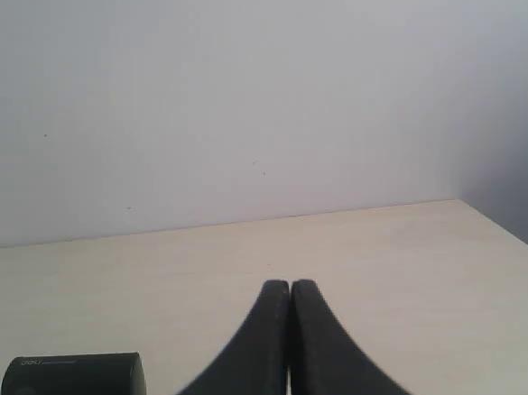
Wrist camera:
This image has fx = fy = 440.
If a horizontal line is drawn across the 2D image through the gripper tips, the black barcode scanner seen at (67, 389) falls below it.
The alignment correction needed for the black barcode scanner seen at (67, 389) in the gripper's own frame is 5.9 in left and 6.5 in down.
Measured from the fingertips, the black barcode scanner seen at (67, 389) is 10.4 in away.
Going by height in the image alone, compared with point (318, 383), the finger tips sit higher.
